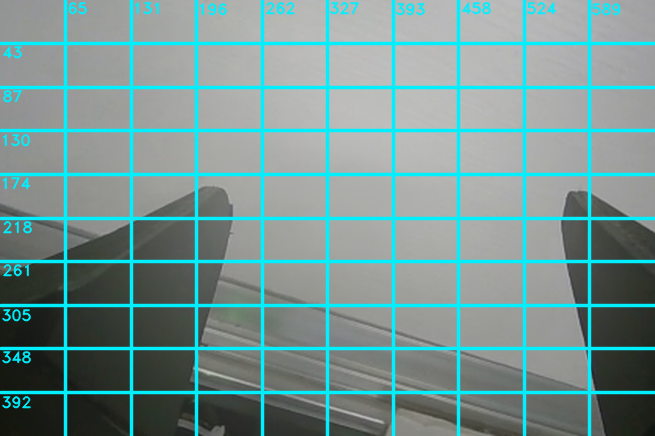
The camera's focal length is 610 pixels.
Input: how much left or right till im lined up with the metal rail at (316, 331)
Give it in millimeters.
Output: left by 44 millimeters
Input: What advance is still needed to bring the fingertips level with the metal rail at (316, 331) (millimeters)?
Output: ~35 millimeters
